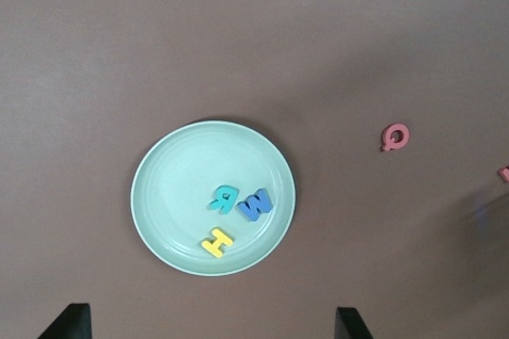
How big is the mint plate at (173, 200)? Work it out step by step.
Real span ≈ 20.0 cm
Opposite edges: (130, 198), (295, 198)
Span in pixels = 295 - 130 = 165 px
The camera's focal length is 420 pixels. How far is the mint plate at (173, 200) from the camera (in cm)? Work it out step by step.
Distance from the camera = focal length · real span / span in pixels = 420 · 20.0 / 165 = 50.9 cm
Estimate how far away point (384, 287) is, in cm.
59.6
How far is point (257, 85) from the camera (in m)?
0.498
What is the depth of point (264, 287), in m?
0.572
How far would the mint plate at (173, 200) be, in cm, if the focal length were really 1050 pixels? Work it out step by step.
Distance from the camera = focal length · real span / span in pixels = 1050 · 20.0 / 165 = 127.3 cm
